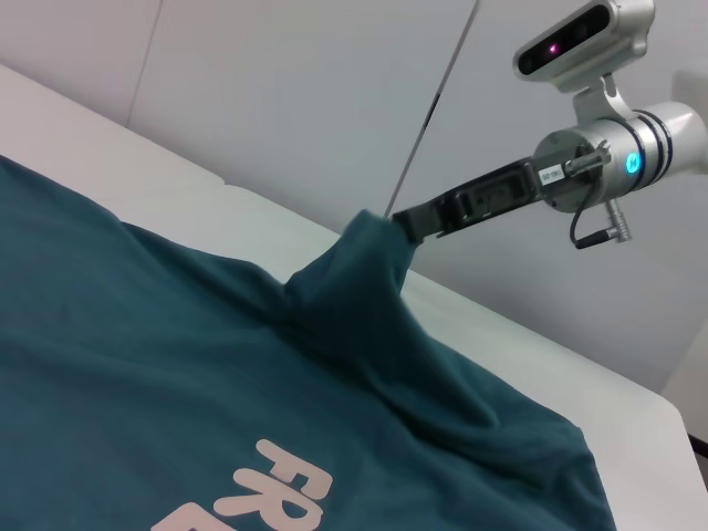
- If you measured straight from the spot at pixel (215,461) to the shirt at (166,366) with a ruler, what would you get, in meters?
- 0.085 meters
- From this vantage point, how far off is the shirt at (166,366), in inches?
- 16.2 inches
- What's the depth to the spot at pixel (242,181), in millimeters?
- 909 millimeters
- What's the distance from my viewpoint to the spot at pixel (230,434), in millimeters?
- 374 millimeters
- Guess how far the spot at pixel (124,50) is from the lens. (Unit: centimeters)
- 92.1 centimeters
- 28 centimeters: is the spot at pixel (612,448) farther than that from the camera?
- yes
